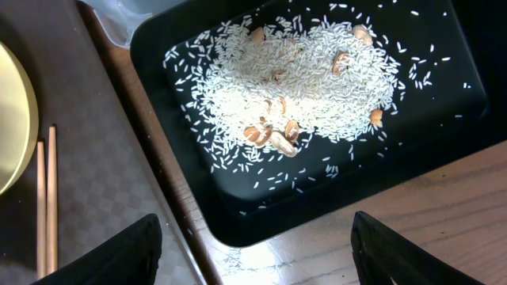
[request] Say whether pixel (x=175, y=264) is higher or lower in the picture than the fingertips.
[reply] Pixel (x=175, y=264) is lower in the picture.
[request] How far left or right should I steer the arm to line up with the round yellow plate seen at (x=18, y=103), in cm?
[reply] Close to 20.9 cm left.
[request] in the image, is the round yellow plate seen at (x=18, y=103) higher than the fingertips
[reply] Yes.
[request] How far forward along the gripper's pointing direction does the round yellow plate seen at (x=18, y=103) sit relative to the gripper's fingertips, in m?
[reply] About 0.148 m.
